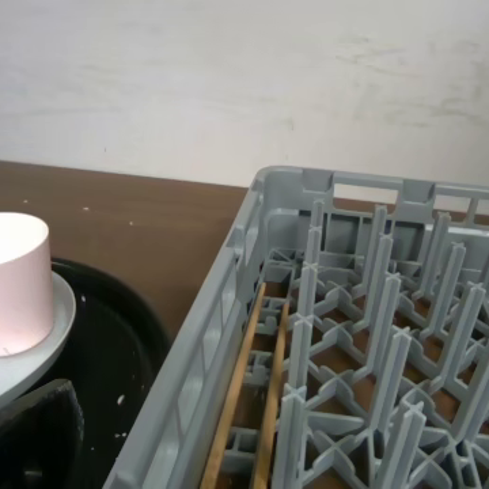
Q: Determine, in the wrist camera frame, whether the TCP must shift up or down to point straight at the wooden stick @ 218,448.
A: down
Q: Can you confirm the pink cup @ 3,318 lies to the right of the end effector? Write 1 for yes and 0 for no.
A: 0
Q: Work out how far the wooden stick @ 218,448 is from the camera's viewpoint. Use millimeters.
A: 248
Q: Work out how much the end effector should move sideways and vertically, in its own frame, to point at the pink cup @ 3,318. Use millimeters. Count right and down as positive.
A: (-191, 96)
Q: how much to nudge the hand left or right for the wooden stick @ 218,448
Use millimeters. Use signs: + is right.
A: -40
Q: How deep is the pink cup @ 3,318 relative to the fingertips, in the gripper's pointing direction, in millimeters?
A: 172
